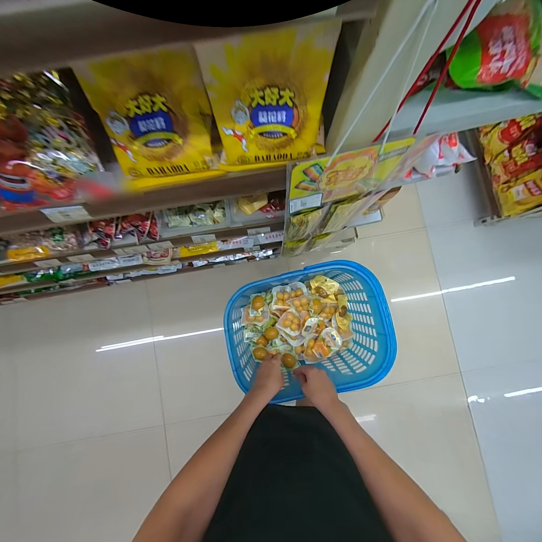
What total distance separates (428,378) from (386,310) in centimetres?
114.6

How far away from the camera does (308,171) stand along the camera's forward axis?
1.101ft

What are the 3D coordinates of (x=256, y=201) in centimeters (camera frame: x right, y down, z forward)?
(-3.5, -17.0, 56.9)

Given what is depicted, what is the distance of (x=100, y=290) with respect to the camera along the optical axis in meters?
1.523

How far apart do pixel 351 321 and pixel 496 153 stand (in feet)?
3.618

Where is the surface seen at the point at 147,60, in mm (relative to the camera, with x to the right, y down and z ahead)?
(-139, -237, 264)

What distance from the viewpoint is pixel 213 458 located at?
344 mm

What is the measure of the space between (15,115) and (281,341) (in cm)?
70.0

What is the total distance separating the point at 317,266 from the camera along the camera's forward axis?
592 millimetres

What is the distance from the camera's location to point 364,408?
5.235 feet

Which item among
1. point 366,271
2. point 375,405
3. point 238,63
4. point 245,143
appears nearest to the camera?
point 238,63

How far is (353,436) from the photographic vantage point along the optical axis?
39.9cm

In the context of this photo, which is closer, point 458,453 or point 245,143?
point 245,143

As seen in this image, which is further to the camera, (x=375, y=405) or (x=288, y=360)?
(x=375, y=405)

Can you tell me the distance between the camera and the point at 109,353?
1.592 m

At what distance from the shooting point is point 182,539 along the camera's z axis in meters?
0.266

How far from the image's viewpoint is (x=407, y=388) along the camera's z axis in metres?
1.455

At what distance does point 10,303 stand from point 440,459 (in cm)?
238.7

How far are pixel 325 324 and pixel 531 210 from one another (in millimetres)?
1163

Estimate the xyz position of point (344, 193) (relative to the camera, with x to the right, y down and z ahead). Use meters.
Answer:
(0.137, -0.144, 0.435)

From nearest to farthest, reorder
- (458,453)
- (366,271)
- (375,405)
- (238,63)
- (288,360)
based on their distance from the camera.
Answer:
1. (238,63)
2. (366,271)
3. (288,360)
4. (458,453)
5. (375,405)

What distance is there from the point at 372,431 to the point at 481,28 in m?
1.915

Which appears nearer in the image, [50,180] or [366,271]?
[50,180]
